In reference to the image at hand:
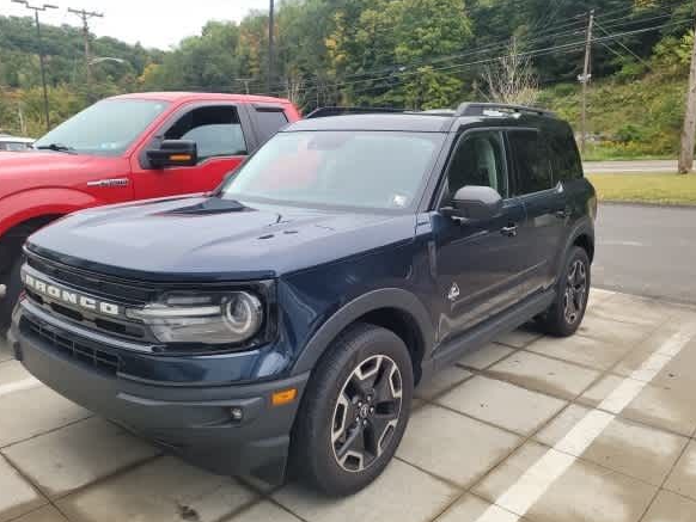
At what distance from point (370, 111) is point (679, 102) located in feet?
149

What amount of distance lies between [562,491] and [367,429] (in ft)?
3.31

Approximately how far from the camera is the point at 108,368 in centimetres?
245

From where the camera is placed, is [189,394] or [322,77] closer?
[189,394]

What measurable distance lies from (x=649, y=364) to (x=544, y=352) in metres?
0.79

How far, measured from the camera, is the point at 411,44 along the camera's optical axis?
2607 inches

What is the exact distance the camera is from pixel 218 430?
2.27 m

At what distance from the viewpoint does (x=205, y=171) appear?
5475mm

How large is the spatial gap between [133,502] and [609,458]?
2.46 metres

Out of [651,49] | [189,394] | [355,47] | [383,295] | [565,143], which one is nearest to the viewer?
[189,394]

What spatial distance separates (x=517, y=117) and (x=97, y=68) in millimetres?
63401

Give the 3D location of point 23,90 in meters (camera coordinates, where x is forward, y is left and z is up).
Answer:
(57.63, 31.19, 16.43)

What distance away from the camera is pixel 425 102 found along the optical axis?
204 feet

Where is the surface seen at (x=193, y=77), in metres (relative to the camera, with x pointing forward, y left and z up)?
(75.98, 19.67, 23.40)

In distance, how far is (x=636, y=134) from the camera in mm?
42130

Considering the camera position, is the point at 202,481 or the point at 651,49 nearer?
the point at 202,481

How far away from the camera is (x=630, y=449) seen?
331 centimetres

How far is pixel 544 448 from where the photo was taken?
10.8ft

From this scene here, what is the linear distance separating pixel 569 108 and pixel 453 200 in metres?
54.3

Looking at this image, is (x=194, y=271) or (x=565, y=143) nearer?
(x=194, y=271)

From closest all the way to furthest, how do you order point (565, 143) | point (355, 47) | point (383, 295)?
1. point (383, 295)
2. point (565, 143)
3. point (355, 47)

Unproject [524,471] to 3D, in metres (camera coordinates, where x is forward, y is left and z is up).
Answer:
(3.06, -0.91, -1.09)

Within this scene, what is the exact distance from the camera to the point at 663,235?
34.1 feet
